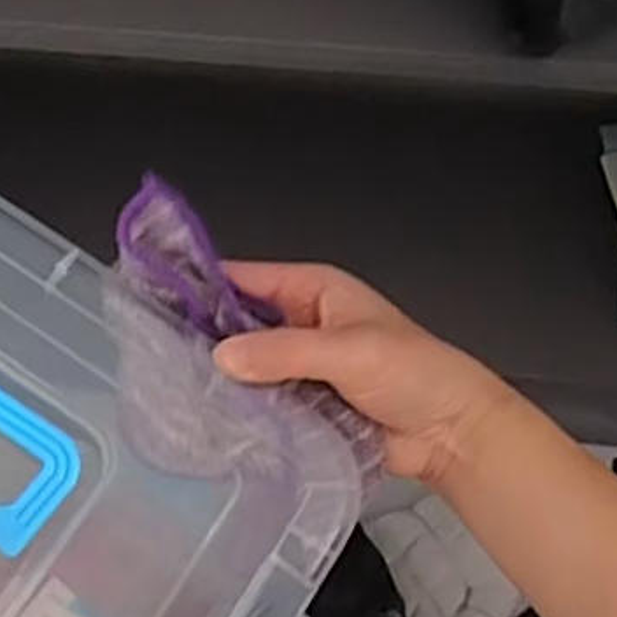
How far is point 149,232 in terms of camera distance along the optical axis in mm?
395

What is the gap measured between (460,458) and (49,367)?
0.577 feet

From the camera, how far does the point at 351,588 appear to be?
663 millimetres

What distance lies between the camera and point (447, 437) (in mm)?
417

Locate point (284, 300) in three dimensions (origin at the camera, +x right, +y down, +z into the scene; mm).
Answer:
(-11, -2, 427)

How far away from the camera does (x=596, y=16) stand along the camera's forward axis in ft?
1.759

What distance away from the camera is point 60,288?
0.407m

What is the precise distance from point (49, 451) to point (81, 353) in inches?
1.72

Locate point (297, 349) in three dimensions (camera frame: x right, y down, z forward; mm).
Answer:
(-5, 17, 389)

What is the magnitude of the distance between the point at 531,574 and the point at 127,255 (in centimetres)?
20.9

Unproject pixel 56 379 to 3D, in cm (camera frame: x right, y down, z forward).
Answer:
(-10.5, 3.0, 39.8)

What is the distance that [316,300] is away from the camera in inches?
16.68

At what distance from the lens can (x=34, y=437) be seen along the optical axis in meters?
0.384

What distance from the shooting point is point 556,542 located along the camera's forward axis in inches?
15.27

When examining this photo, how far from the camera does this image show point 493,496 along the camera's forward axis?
15.87 inches
